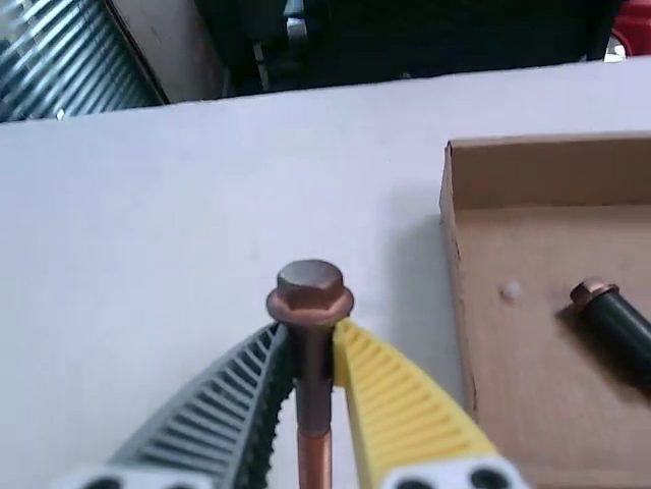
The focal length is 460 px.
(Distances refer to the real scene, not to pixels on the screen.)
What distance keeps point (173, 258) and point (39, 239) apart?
4.19 inches

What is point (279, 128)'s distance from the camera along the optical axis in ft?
1.376

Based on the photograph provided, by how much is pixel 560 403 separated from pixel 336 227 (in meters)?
0.163

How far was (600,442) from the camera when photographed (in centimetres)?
20.2

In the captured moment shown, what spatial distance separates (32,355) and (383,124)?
1.024ft

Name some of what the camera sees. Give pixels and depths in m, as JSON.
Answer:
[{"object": "bolt", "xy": [310, 297], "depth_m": 0.119}]

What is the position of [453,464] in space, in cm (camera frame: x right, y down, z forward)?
(2.1, 3.6, 7.7)

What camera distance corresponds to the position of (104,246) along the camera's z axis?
313 millimetres

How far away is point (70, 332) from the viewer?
258mm

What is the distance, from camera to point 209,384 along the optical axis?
0.334 ft

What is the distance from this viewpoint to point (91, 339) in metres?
0.253

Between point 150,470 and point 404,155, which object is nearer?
point 150,470

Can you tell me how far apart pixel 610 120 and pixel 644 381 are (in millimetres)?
240

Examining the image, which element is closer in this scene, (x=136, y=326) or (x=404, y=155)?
(x=136, y=326)

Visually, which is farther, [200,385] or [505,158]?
[505,158]

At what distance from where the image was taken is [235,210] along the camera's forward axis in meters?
0.330

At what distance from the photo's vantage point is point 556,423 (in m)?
0.210

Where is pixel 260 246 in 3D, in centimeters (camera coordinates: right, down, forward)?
(-4.2, 0.0, 29.9)
